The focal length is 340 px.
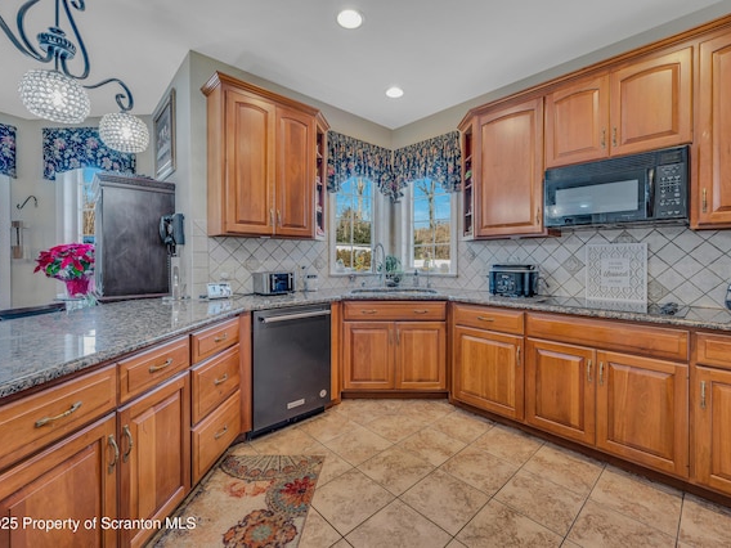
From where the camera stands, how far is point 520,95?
2.53 metres

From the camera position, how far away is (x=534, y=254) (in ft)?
9.32

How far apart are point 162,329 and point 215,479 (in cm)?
99

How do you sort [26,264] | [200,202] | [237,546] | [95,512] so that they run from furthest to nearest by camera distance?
[26,264], [200,202], [237,546], [95,512]

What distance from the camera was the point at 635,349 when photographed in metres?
1.83

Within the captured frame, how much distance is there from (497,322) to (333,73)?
241 cm

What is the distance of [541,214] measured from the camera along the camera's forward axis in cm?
246

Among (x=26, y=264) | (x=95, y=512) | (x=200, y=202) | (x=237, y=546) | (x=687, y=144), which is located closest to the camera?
(x=95, y=512)

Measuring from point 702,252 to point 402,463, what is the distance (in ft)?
7.55

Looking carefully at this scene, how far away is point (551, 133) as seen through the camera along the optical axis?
7.87 ft

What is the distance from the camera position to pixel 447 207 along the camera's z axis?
143 inches

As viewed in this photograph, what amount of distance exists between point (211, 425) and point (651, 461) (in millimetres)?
2398

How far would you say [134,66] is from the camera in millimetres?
2788

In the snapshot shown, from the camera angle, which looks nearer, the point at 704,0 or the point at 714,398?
the point at 714,398

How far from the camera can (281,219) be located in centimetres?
274

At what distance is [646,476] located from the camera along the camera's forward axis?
1.83 metres

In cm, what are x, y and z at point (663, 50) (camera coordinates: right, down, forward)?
(176, -132, 192)

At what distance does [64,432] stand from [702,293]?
3212 mm

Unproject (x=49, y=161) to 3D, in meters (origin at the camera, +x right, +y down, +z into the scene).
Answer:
(-3.09, -1.11, 3.53)

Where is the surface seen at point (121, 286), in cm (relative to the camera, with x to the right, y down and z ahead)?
(-178, 9, 261)

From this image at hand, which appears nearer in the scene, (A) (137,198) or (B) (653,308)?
(B) (653,308)

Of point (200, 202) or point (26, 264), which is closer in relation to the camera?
point (200, 202)

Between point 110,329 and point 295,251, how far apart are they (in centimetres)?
184
